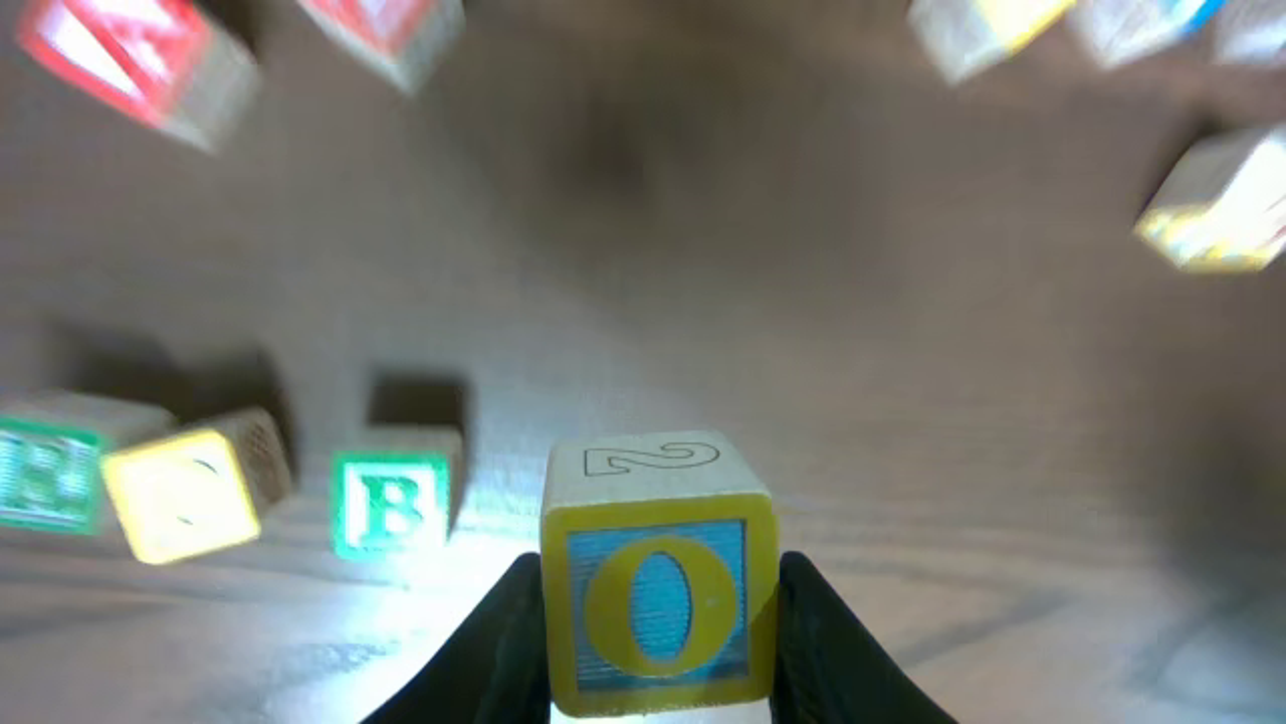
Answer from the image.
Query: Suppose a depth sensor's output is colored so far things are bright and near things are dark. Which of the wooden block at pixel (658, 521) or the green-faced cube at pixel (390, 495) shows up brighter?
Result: the green-faced cube
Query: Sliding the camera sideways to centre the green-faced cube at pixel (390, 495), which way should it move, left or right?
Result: left
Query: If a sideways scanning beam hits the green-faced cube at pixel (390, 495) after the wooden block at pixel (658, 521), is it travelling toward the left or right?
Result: left
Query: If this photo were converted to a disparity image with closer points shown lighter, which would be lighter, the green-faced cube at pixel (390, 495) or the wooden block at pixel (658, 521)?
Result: the wooden block
